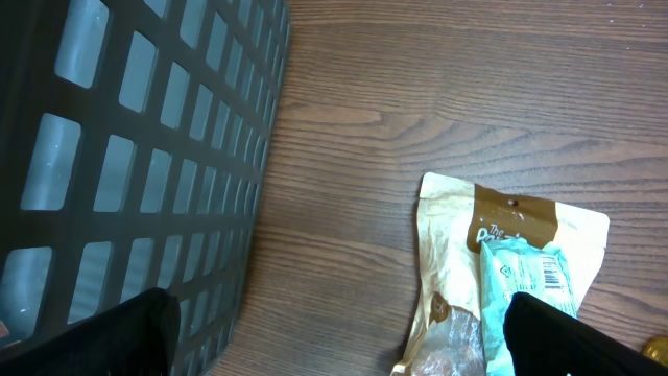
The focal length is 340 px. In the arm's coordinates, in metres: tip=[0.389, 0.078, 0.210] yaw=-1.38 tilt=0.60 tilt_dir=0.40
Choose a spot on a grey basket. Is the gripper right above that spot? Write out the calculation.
Grey basket: pixel (142, 79)
Going straight down, the gripper lands at: (367, 255)
Error right in the image: about -0.069 m
Error up in the image: about 0.074 m
Image right, in the arm's axes = (cos(yaw), sin(yaw)) = (cos(-1.38), sin(-1.38)) = (0.190, -0.982)
Image up, in the arm's axes = (-sin(yaw), cos(yaw)) = (0.982, 0.190)
Move = error right * image right + error up * image up = -0.069 * (0.190, -0.982) + 0.074 * (0.982, 0.190) = (0.060, 0.082) m
Target = tip + move = (0.389, 0.078) + (0.060, 0.082) = (0.449, 0.160) m
Distance to move = sqrt(0.060^2 + 0.082^2) = 0.102 m
Lined up (within 0.02 m)? 0.102 >= 0.02, so no
